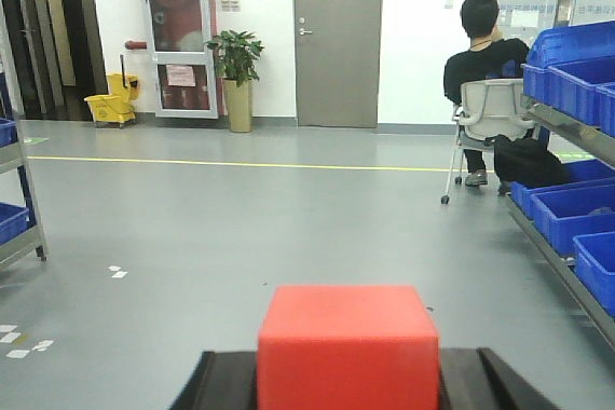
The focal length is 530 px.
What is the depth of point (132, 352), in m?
1.858
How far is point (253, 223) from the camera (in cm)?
301.4
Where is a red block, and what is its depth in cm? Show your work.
Position in the image: (349, 358)
Opposite edges: (258, 392), (437, 392)
Size in pixels = 437 − 258 = 179 px
Physical size ≈ 3.2 cm
Depth = focal length × physical size ÷ size in pixels = 530 × 3.2 ÷ 179 = 9.5 cm
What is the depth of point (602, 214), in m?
2.127
